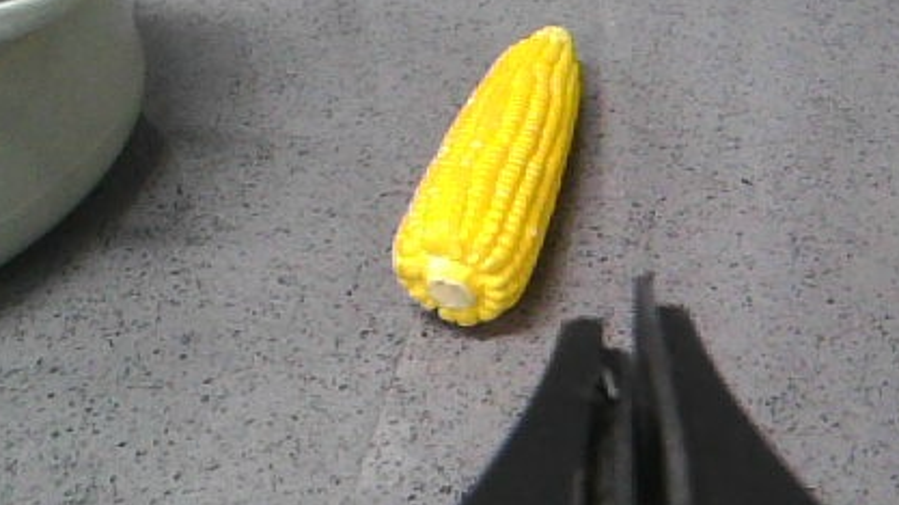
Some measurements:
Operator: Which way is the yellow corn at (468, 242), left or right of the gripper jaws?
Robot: Left for the yellow corn at (468, 242).
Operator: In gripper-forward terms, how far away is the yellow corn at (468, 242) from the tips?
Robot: It's 22.9 cm.
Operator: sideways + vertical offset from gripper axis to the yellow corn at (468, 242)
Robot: Move 5.3 cm left and 10.3 cm down.
